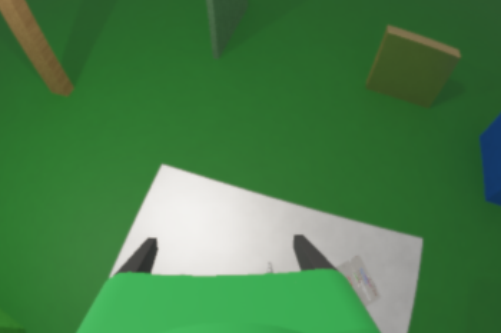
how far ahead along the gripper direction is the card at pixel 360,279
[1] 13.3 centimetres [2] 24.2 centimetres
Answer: 2
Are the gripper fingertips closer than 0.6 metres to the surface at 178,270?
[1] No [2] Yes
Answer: 2
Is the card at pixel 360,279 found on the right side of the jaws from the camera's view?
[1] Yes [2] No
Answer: 1
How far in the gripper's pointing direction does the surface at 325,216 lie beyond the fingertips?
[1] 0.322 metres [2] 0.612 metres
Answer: 1
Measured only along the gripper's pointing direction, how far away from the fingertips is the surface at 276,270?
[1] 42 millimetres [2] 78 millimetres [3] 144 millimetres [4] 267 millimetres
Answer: 4
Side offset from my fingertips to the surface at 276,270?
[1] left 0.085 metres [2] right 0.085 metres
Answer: 2
